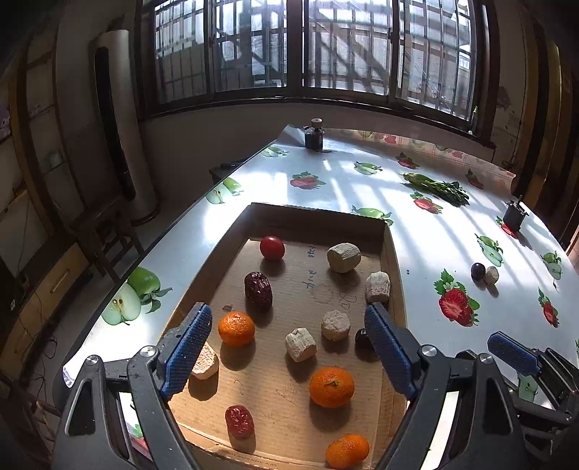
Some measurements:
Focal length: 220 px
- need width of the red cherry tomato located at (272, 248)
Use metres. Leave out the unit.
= 0.03
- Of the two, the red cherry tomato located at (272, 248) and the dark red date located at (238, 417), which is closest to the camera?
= dark red date
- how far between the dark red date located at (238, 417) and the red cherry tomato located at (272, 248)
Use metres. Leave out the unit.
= 0.19
